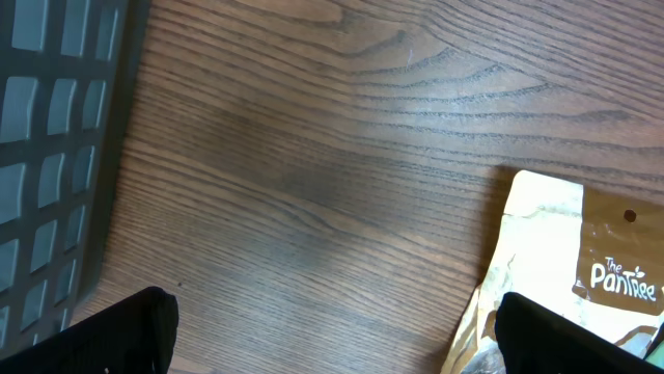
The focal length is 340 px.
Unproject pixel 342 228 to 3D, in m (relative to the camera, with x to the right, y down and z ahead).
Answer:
(0.007, 0.028, 0.238)

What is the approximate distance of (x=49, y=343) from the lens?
6.2cm

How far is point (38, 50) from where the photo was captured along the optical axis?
13.2 centimetres

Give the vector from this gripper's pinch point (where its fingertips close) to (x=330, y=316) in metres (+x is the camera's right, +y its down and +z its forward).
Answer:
(-0.001, 0.063, 0.159)

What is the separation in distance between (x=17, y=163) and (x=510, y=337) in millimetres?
192

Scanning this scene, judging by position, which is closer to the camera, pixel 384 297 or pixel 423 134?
pixel 423 134

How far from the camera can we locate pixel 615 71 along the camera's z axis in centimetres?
20.5

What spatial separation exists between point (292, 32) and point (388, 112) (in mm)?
79

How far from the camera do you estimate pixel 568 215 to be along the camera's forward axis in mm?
216

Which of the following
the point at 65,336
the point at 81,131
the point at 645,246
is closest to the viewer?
the point at 65,336

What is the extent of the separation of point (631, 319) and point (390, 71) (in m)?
0.218

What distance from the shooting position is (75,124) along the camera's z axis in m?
0.165

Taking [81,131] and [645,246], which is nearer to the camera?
[81,131]

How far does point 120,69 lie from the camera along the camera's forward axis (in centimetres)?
19.6

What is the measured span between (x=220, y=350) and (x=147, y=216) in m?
0.120

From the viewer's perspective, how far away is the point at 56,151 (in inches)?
6.23

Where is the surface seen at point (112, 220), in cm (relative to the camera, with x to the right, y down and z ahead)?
(-16.3, 2.4, 24.7)

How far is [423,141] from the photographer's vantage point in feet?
0.727

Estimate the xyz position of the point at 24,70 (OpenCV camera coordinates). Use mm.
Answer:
(-119, -45, 128)

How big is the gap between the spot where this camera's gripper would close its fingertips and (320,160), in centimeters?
14.3

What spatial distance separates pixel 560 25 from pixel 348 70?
0.429 feet

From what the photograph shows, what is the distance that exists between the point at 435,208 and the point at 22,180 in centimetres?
22.2

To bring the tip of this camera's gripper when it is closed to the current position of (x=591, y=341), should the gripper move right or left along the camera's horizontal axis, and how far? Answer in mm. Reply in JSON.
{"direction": "right", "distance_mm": 52}

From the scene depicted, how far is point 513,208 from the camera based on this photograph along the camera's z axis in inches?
8.70

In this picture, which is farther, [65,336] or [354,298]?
[354,298]

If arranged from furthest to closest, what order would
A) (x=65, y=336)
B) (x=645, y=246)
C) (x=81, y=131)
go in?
1. (x=645, y=246)
2. (x=81, y=131)
3. (x=65, y=336)

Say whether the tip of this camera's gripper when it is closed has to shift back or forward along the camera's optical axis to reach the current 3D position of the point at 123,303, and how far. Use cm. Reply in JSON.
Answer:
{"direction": "back", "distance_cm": 1.7}
